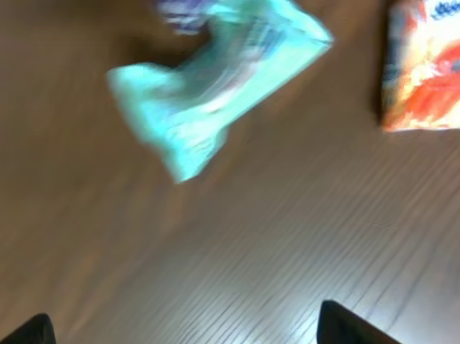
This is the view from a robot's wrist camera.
For someone standing opposite the camera and facing it, is the orange-and-white Kleenex tissue pack located at (447, 33) to their right or left of the mint-green packet located at (181, 103)? Answer: left
If the gripper visits the orange-and-white Kleenex tissue pack located at (447, 33) and then comes home, is the outward part of the trip rightward as seen from the wrist camera? Answer: yes
